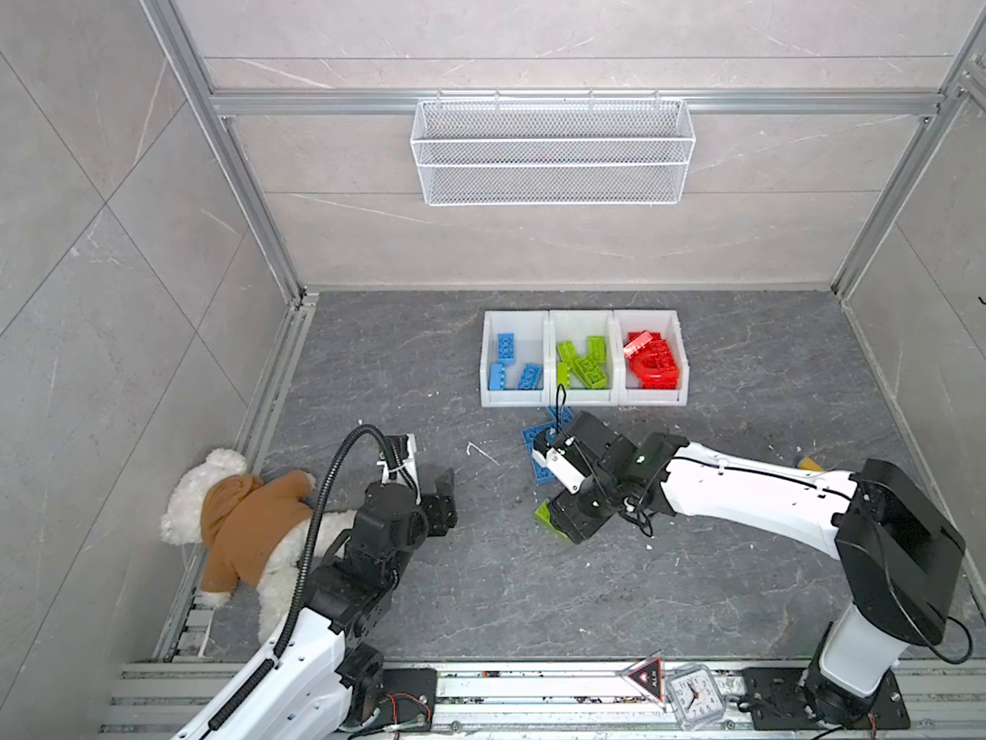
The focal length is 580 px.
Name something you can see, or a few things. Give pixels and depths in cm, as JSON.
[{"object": "white wire mesh basket", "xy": [640, 159], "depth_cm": 90.0}]
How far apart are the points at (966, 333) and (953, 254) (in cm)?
13.5
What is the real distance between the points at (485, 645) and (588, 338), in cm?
57.1
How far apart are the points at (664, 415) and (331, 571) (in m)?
0.614
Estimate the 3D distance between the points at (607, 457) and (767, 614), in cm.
38.6
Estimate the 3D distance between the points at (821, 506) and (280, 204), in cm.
104.3
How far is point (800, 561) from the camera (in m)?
0.872
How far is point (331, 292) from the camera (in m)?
1.234
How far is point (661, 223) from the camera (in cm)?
114.7
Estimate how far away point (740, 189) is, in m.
1.084
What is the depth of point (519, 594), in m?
0.841
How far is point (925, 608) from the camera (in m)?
0.448
